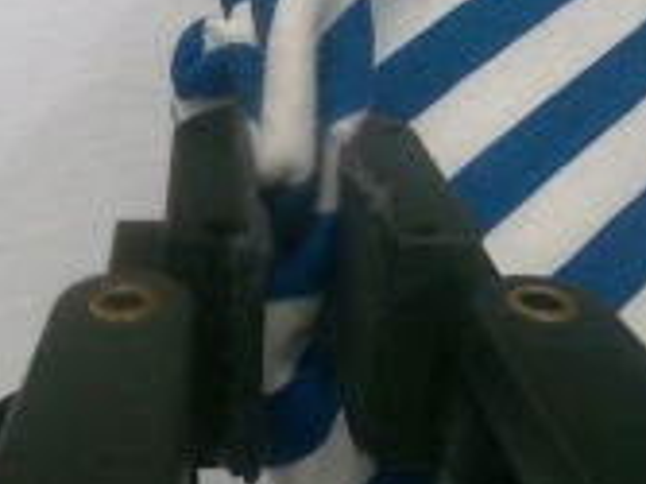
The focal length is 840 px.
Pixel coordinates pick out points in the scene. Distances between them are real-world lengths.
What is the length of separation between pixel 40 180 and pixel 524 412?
17.7 cm

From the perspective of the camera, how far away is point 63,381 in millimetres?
64

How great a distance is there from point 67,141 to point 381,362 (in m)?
0.16

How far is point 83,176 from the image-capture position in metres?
0.22

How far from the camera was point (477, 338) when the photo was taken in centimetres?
7.5

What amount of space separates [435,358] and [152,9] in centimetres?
18.7

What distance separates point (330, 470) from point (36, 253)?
0.13 m

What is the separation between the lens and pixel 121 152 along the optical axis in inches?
8.73

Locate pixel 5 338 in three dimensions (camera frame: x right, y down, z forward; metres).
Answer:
(-0.077, 0.024, 0.197)

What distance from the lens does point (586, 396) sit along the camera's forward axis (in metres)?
0.07

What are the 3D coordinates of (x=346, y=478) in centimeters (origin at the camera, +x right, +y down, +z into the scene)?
(0.2, 2.8, 9.8)

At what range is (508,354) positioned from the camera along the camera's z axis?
70 millimetres

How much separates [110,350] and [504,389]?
32 mm

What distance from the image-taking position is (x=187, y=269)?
0.08m

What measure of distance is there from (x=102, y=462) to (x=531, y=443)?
0.105 ft

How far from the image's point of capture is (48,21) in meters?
0.24

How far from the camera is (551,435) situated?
62 millimetres

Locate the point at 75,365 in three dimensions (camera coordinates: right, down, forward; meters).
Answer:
(-0.020, 0.010, 0.066)
